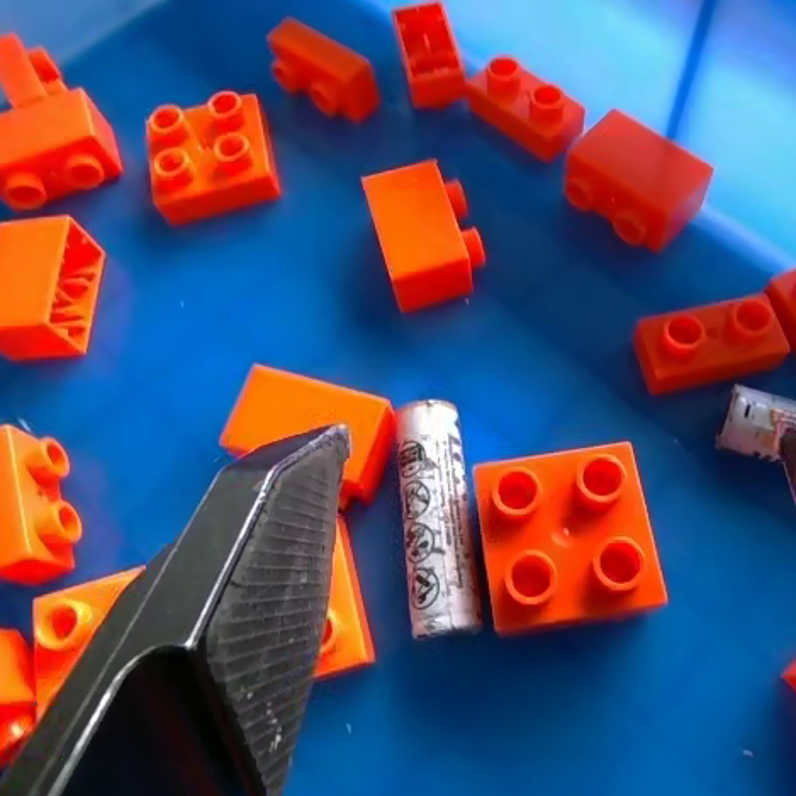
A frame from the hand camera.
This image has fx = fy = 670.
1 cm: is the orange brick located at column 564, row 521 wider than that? Yes
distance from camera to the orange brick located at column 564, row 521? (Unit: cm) Roughly 12.4 cm
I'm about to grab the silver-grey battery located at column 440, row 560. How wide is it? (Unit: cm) Roughly 1.3 cm
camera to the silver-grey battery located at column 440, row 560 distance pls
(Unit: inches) Roughly 5.0 in
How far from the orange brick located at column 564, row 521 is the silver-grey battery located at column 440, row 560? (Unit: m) Roughly 0.025 m
